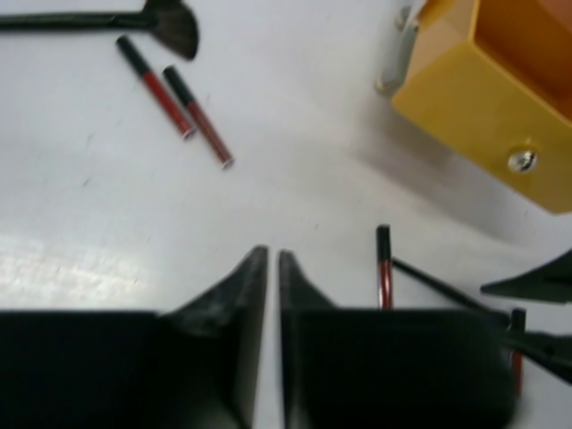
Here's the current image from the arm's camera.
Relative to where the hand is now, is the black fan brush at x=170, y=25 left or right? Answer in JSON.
{"result": "left"}

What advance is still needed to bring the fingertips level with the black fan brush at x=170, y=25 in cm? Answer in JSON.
{"result_cm": 27.0}

